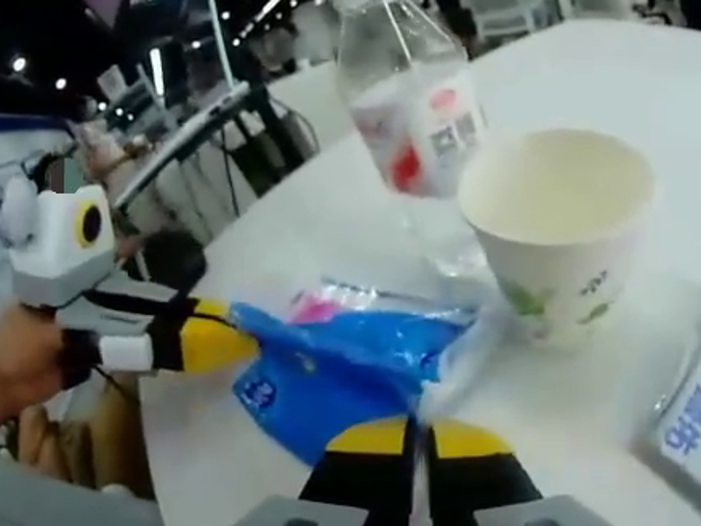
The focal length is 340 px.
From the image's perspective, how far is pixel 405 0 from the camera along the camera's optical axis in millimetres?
111

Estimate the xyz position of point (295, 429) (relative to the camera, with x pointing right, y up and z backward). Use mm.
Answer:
(-28, -76, -143)

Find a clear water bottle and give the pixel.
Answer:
(410, 93)

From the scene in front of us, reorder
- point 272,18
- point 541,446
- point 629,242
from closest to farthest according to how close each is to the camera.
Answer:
point 629,242, point 541,446, point 272,18

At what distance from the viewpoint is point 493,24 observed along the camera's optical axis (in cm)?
198.2

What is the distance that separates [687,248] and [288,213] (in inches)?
14.17

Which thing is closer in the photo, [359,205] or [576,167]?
[576,167]

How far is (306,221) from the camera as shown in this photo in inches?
13.21

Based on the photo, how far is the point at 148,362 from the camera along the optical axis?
15.3cm

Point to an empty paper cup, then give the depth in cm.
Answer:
(557, 221), 8.5 cm

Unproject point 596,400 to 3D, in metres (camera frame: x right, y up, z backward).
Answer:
(0.099, -0.058, -0.105)

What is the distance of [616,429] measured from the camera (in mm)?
91

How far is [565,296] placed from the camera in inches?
3.77

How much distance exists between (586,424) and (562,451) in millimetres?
15

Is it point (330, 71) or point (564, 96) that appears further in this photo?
point (330, 71)

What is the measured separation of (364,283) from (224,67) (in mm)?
415

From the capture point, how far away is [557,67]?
1.217ft

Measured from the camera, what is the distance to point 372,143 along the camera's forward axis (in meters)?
0.15

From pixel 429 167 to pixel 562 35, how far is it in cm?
71.9
